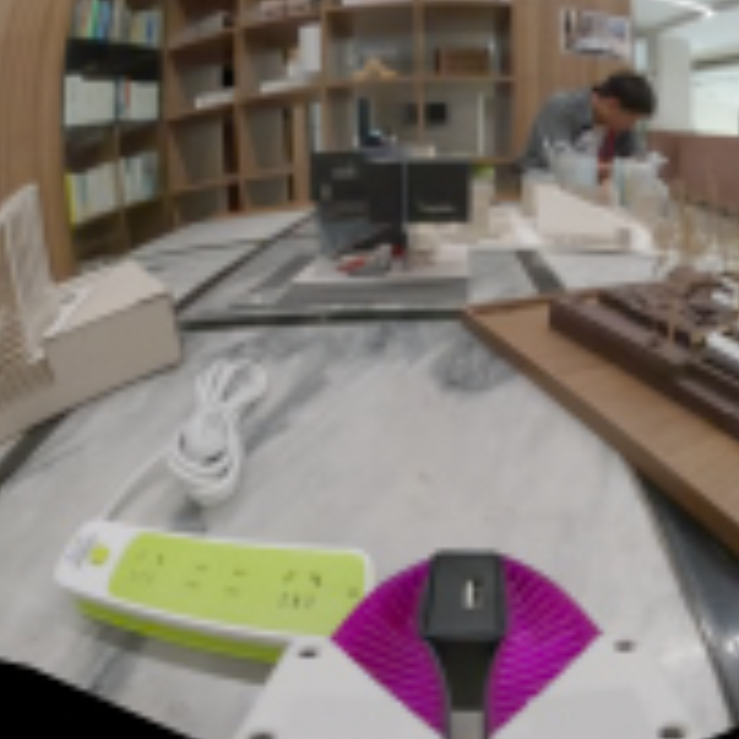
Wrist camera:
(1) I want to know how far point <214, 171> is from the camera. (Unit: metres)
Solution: approximately 3.357 m
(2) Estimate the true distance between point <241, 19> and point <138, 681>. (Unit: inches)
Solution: approximately 129.1 in
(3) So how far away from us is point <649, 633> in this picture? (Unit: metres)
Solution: approximately 0.180 m
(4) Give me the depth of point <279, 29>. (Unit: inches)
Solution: approximately 94.2 in
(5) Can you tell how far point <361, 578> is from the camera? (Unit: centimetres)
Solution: approximately 21.3 cm
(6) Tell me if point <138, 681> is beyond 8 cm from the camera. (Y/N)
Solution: Y
